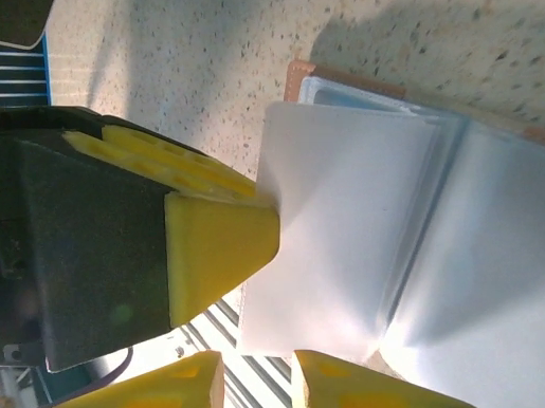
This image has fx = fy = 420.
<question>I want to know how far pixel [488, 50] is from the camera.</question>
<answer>129mm</answer>
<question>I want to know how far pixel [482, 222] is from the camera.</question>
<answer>127mm</answer>
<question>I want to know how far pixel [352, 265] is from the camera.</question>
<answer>146mm</answer>
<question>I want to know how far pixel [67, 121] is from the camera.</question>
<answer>128mm</answer>
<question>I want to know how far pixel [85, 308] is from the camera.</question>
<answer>97mm</answer>
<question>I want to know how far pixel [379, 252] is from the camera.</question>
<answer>148mm</answer>
